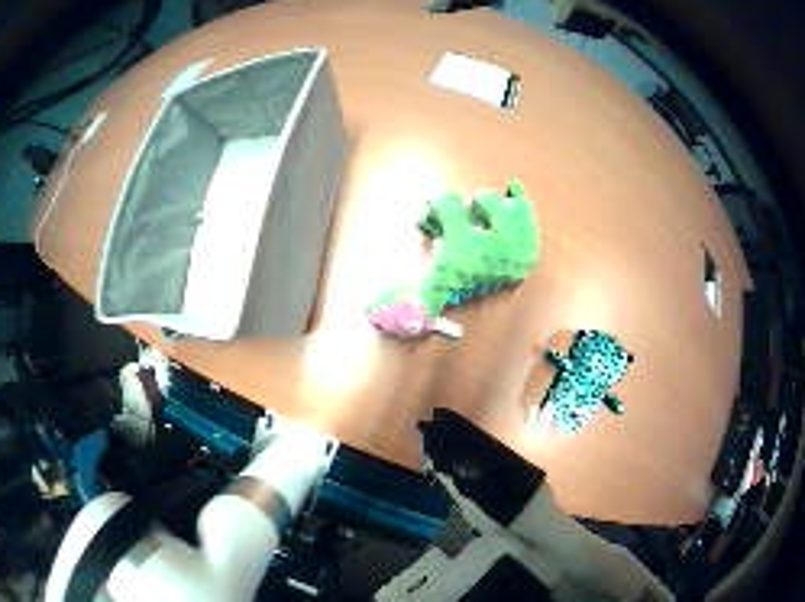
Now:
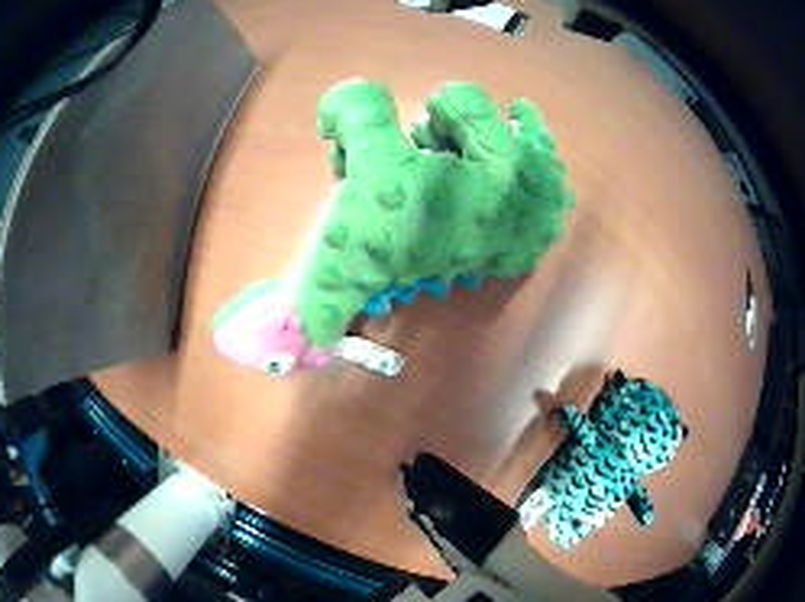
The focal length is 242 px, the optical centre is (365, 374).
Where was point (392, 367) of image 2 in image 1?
[459, 333]
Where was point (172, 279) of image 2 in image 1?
[315, 284]
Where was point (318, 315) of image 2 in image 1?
[431, 303]
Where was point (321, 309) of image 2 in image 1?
[433, 300]
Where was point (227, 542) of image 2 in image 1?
[315, 501]
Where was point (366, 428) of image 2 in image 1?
[444, 372]
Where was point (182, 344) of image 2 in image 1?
[315, 328]
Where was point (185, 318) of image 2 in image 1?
[319, 311]
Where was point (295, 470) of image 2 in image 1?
[397, 408]
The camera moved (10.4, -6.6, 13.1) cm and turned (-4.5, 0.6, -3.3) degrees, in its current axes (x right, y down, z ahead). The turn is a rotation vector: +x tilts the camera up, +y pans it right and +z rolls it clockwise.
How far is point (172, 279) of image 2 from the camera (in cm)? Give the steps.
Same point in image 1: (315, 284)
Lens distortion: too large to triangulate
Estimated depth ≈ 16.5 cm
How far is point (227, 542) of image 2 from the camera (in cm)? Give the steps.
Same point in image 1: (315, 501)
Lens distortion: too large to triangulate
Estimated depth ≈ 29.5 cm
